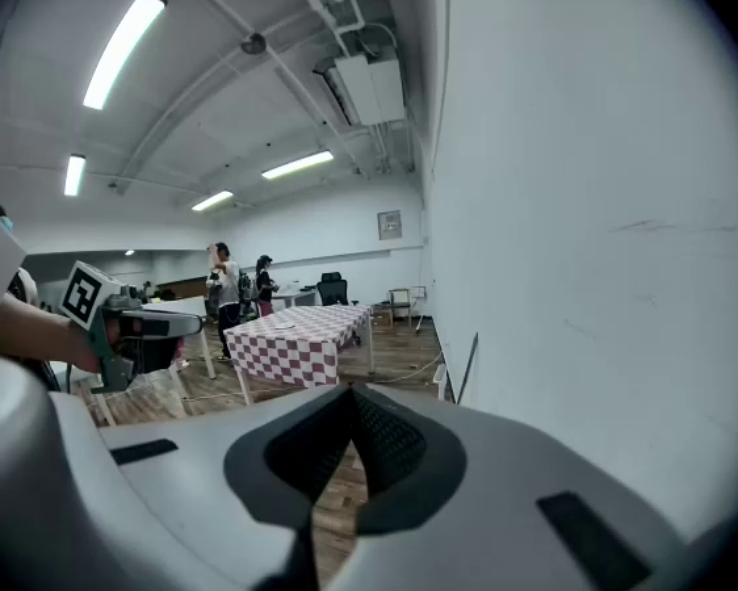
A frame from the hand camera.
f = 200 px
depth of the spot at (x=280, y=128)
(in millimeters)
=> 2208 millimeters.
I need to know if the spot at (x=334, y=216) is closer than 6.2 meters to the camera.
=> Yep.
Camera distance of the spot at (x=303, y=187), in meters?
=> 3.954 meters.
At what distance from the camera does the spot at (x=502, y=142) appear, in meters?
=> 0.454 meters.
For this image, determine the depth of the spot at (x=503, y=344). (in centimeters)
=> 64.3 centimeters.
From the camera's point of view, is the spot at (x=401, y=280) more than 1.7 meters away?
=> Yep.
